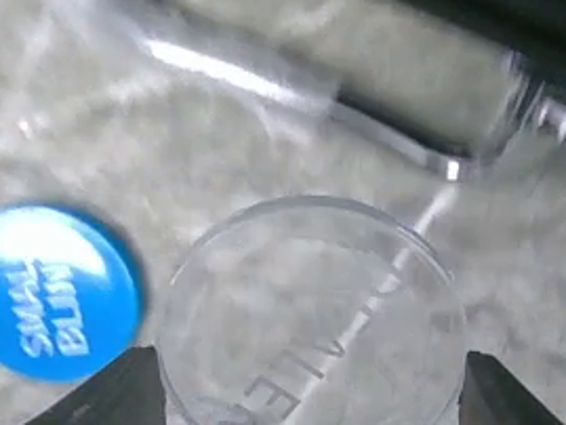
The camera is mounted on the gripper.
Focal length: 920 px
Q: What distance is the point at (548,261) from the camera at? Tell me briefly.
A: 231 mm, roughly.
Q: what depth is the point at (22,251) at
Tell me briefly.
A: Roughly 245 mm from the viewpoint.
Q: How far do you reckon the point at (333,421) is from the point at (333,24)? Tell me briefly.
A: Roughly 107 mm.
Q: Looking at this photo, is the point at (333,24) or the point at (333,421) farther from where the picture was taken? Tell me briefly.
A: the point at (333,24)
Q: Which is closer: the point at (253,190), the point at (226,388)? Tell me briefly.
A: The point at (226,388) sits closer.
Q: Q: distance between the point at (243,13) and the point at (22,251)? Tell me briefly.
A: Just about 86 mm.
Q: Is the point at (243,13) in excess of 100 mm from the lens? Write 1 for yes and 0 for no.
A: 1
